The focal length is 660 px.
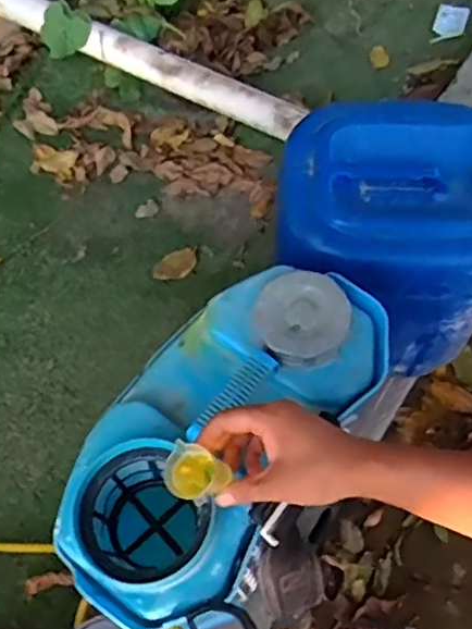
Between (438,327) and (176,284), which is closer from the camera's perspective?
(438,327)

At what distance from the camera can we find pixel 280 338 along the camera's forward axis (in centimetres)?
63.2

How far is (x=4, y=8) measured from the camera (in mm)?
1561

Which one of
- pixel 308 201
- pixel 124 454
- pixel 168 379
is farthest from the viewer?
pixel 308 201

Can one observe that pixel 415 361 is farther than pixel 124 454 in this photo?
Yes

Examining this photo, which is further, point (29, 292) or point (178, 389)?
point (29, 292)

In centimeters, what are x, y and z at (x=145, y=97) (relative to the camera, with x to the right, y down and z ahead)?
(-21.2, -50.8, 154.9)

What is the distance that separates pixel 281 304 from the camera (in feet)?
2.139

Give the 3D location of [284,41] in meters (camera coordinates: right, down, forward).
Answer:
(0.114, -0.639, 1.558)

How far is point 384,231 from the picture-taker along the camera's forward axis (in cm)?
80.0

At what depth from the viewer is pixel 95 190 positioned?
56.97 inches

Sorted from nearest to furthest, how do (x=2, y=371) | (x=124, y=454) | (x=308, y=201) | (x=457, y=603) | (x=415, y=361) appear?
(x=124, y=454), (x=308, y=201), (x=415, y=361), (x=2, y=371), (x=457, y=603)

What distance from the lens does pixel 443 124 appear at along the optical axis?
2.833 feet

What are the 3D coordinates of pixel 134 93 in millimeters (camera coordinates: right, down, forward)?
(-236, -515, 1540)

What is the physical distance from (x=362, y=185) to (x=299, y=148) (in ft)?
0.321

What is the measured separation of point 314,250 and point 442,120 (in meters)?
0.252

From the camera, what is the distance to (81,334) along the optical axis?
48.82 inches

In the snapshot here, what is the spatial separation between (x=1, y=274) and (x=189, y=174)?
1.517ft

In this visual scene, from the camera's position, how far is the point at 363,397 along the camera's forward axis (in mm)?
666

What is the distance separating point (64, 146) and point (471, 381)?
43.35 inches

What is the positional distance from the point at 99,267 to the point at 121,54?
51.4 centimetres

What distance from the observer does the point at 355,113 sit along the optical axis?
34.67 inches

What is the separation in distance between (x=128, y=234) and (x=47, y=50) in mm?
559
